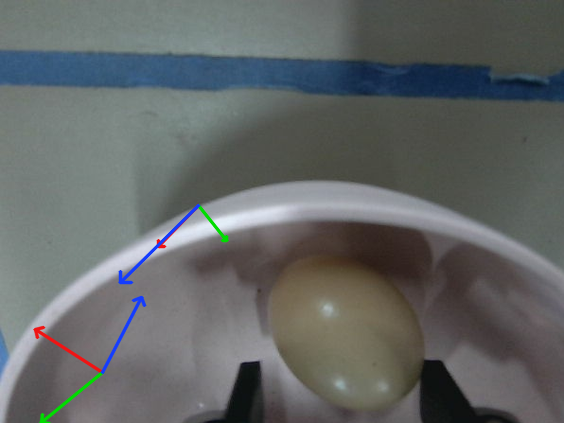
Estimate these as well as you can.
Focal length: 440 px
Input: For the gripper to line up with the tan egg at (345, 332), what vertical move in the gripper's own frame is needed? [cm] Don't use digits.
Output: up three centimetres
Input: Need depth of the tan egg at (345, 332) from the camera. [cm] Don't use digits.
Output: twelve centimetres
